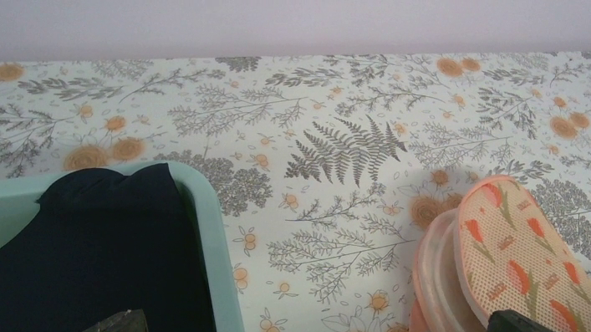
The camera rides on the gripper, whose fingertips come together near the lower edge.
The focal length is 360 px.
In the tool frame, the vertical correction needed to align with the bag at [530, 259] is 0.115 meters down.
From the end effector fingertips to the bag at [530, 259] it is 0.304 meters.
